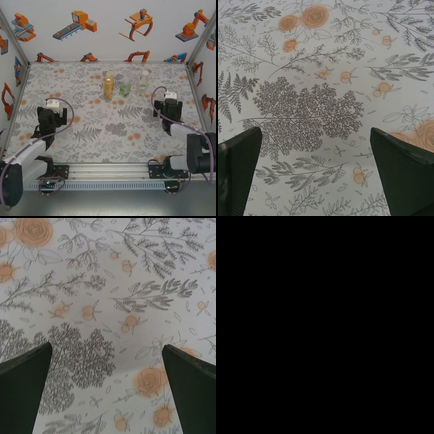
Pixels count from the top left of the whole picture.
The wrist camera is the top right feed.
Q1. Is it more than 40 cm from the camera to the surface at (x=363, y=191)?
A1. No

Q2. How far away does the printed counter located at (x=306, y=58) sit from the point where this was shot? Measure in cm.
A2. ~24 cm

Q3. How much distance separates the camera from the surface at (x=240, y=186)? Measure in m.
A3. ~0.11 m

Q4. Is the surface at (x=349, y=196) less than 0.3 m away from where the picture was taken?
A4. Yes

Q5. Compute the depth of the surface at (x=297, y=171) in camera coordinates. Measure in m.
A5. ~0.20 m

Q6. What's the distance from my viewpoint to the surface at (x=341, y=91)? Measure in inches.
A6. ~9 in

